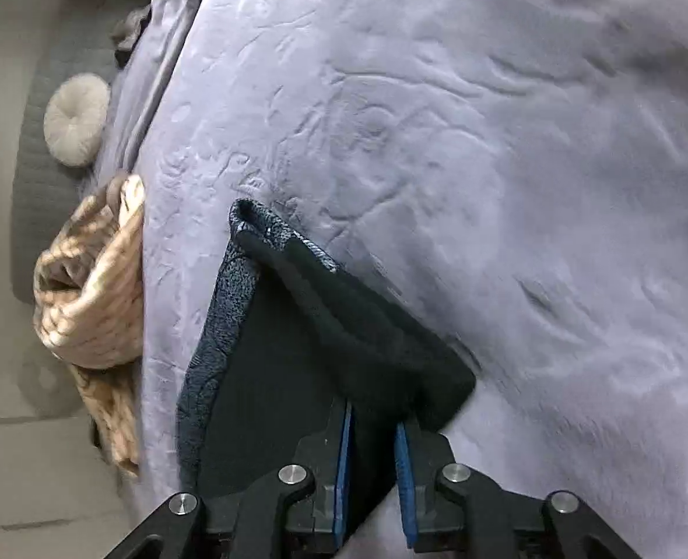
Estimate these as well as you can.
The distance between the lens and pixel (x=539, y=55) is 8.2 centimetres.
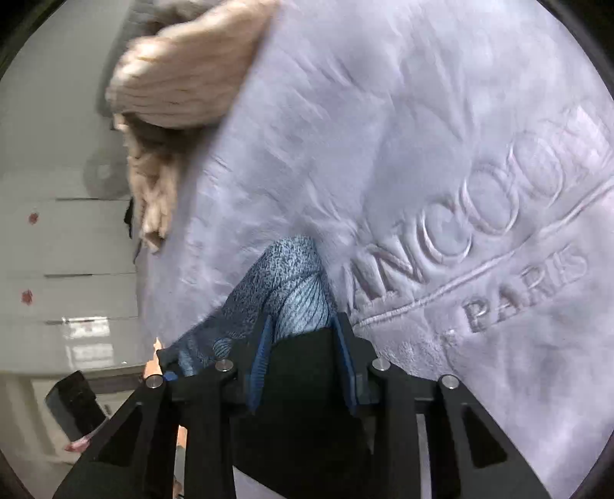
The distance between the lens and pixel (x=459, y=303) is 7.9 centimetres.
